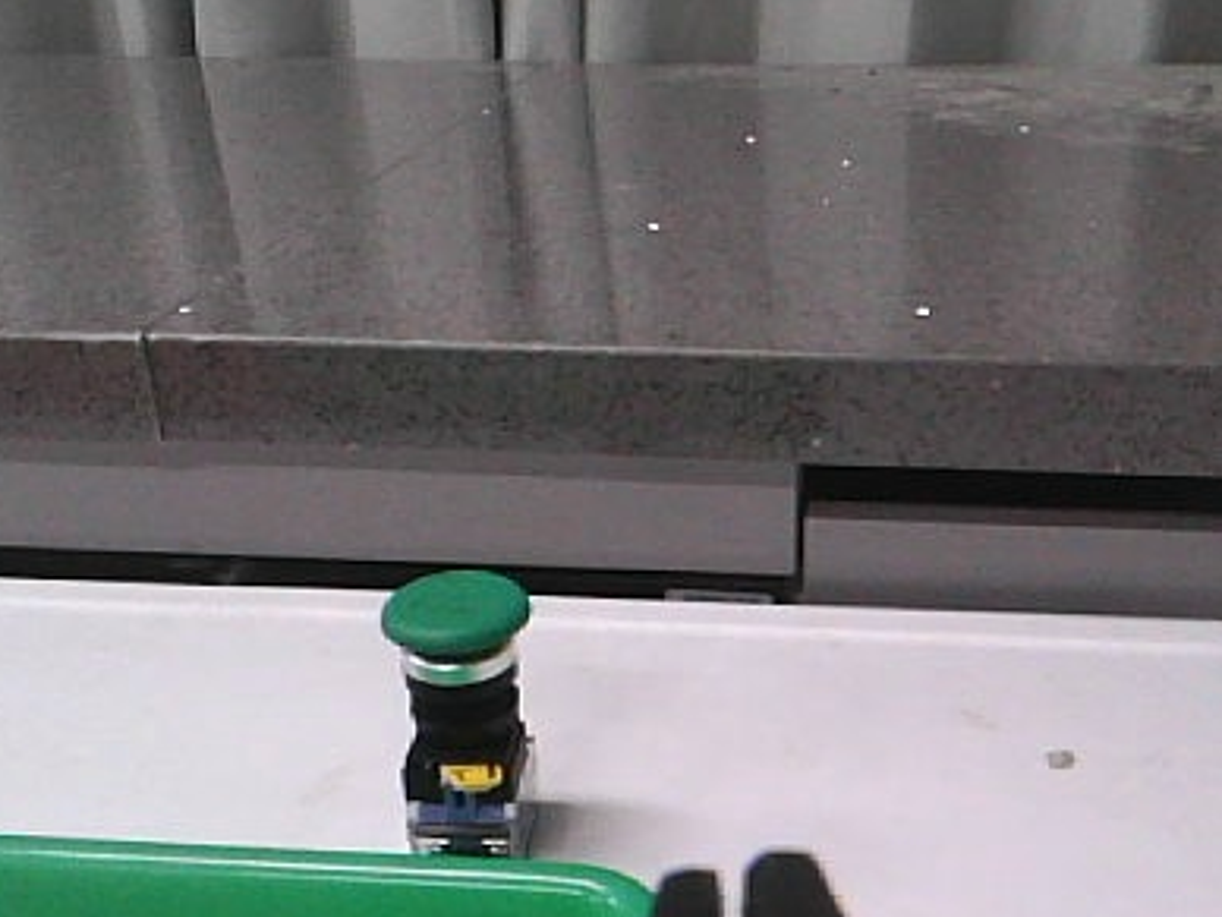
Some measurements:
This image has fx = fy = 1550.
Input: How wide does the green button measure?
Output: approx. 3.6 cm
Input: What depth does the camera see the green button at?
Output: approx. 39.4 cm
